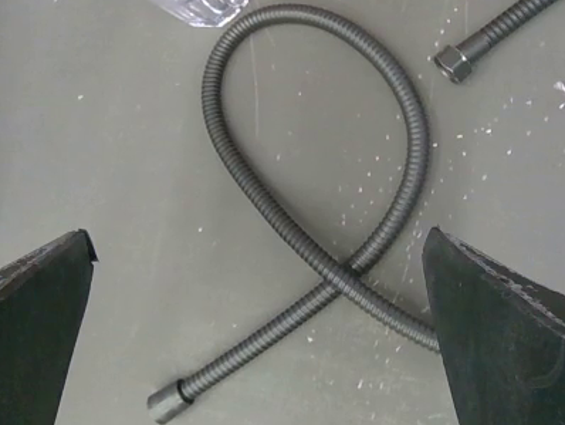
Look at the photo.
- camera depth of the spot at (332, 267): 34.9 centimeters
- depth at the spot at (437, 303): 14.1 centimeters
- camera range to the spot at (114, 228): 43.8 centimeters
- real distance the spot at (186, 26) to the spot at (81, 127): 12.4 centimeters
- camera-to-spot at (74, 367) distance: 43.6 centimeters
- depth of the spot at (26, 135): 48.6 centimeters
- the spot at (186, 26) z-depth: 43.7 centimeters
